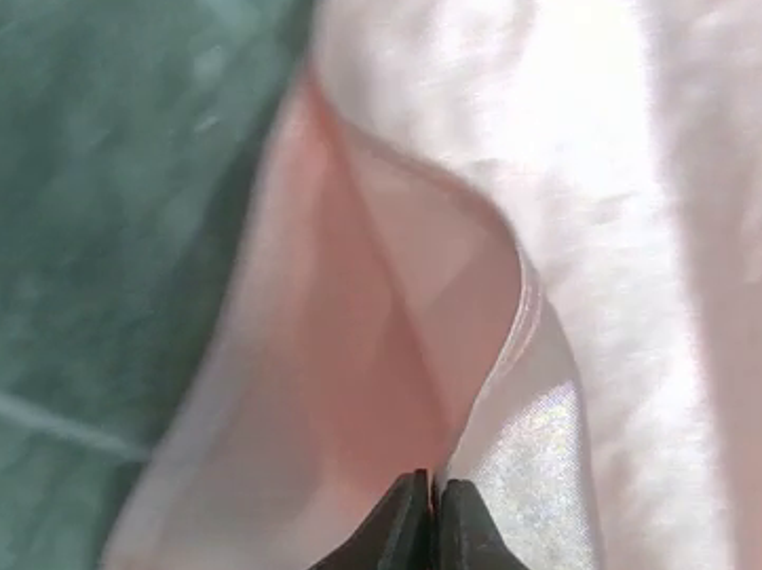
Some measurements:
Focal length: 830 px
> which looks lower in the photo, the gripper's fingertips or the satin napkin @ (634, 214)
the gripper's fingertips
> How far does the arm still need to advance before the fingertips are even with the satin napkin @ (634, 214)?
10.0 centimeters
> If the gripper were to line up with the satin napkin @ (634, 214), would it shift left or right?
right
